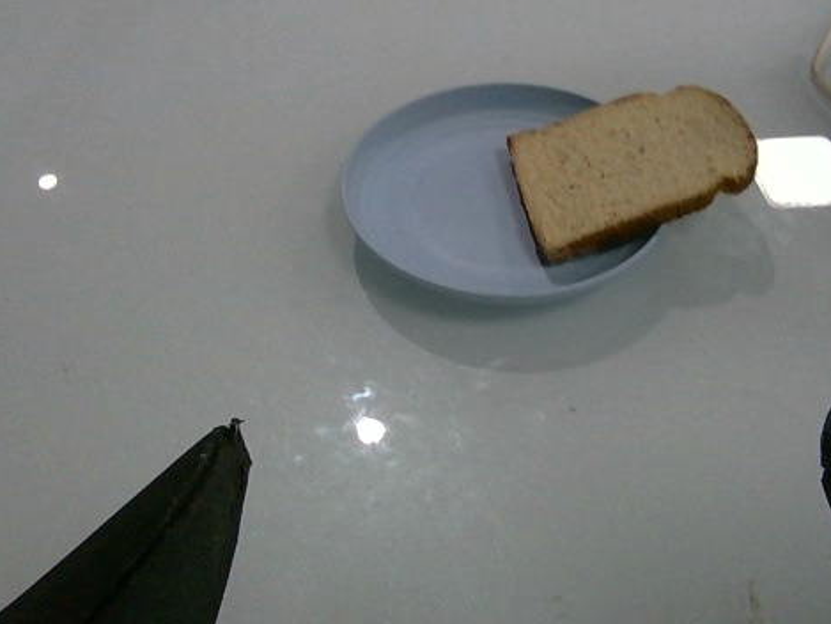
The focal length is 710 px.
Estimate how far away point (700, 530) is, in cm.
29.7
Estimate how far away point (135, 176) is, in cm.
48.4
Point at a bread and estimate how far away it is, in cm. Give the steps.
Location: (635, 162)
Opposite edges: (524, 203), (747, 128)
Size in the image = sqrt((747 - 524)**2 + (203 - 128)**2) = 235 px
Actual size ~ 13.2 cm
Distance from the camera = focal length * actual size / size in the image = 710 * 13.2 / 235 = 39.9 cm
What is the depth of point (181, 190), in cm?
47.0
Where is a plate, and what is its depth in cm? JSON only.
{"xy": [431, 197], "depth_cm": 44.9}
